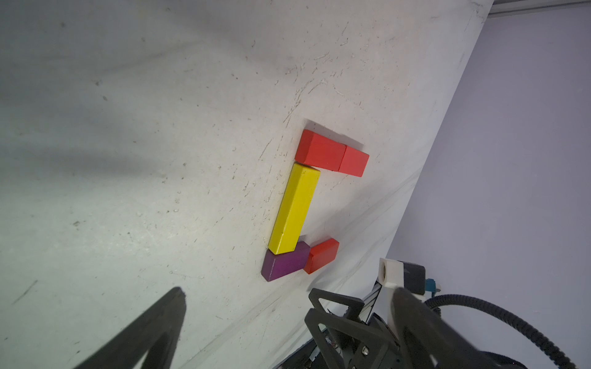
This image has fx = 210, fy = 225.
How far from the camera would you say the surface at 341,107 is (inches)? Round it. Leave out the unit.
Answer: 9
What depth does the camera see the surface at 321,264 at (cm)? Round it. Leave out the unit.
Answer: 29
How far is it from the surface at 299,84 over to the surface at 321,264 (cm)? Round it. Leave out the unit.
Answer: 22
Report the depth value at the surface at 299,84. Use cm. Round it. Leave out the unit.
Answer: 17
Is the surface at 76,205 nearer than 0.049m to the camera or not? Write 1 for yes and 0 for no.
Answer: 0
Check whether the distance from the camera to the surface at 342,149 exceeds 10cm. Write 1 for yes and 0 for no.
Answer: 1
